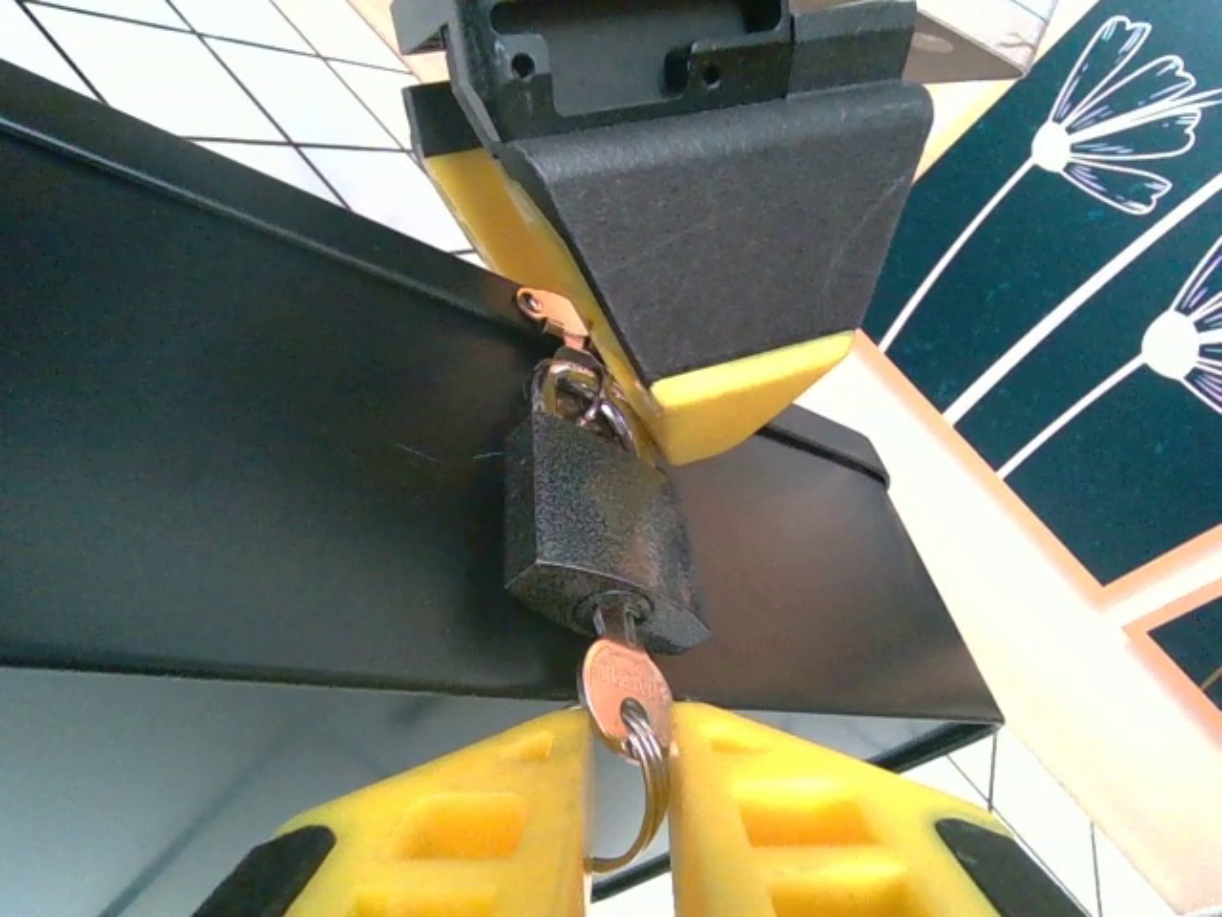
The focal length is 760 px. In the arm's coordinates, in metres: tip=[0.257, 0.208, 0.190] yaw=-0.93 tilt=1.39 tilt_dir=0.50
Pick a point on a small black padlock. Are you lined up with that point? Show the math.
Small black padlock: at (592, 526)
Spot straight below the gripper: (627, 745)
Gap right in the picture ≈ -0.011 m
Gap up in the picture ≈ 0.027 m
Picture right, in the arm's axes = (cos(yaw), sin(yaw)) = (cos(-0.93), sin(-0.93)) = (0.598, -0.802)
Picture up, in the arm's axes = (-sin(yaw), cos(yaw)) = (0.802, 0.598)
Move = gap right · picture right + gap up · picture up = -0.011 · (0.598, -0.802) + 0.027 · (0.802, 0.598) = (0.015, 0.025) m
New position = tip + move = (0.257, 0.208) + (0.015, 0.025) = (0.272, 0.233) m
Length of the move = √(0.015² + 0.025²) = 0.029 m
Lined up (within 0.02 m)? 0.029 ≥ 0.02, so no
